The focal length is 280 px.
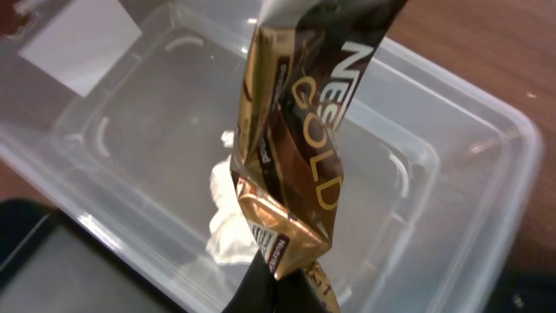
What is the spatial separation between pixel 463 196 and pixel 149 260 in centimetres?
24.7

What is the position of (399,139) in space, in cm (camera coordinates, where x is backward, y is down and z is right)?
(-25.6, -1.6, 11.0)

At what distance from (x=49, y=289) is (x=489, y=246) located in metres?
0.324

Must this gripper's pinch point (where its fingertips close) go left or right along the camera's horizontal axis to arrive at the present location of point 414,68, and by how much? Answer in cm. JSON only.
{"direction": "right", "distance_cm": 8.7}

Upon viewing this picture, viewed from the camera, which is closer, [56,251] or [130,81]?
[56,251]

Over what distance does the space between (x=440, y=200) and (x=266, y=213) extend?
185 mm

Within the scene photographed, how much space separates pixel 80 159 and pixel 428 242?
30.8 cm

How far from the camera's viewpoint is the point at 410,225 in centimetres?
23.8

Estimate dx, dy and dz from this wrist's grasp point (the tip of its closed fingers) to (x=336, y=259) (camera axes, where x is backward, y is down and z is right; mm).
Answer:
(-143, 53, 50)

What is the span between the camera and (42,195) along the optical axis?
258 millimetres

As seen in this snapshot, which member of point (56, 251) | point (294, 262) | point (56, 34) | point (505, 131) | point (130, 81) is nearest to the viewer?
point (294, 262)

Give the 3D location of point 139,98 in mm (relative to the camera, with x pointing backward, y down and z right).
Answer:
(-280, -58, -139)

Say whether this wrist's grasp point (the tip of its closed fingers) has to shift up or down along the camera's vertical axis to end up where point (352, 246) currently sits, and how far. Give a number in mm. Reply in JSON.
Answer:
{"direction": "down", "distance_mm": 43}

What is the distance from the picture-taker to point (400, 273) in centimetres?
20.9

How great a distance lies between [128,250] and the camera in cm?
24.4

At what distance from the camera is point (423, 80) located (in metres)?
0.180

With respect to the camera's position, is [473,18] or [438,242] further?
[473,18]

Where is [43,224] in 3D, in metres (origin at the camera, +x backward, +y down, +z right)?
(-0.251, 0.061, -0.212)

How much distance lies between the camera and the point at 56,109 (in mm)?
267

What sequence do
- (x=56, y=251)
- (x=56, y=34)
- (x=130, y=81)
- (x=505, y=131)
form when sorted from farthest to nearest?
(x=130, y=81) > (x=56, y=251) > (x=56, y=34) > (x=505, y=131)

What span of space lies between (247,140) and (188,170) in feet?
0.641

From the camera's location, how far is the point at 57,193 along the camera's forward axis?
25.7 cm

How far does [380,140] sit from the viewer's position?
0.858ft

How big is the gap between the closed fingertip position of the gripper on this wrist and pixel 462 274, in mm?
112

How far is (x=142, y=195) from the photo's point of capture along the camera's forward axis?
0.840ft

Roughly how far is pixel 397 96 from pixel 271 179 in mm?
164

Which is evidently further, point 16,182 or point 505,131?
point 16,182
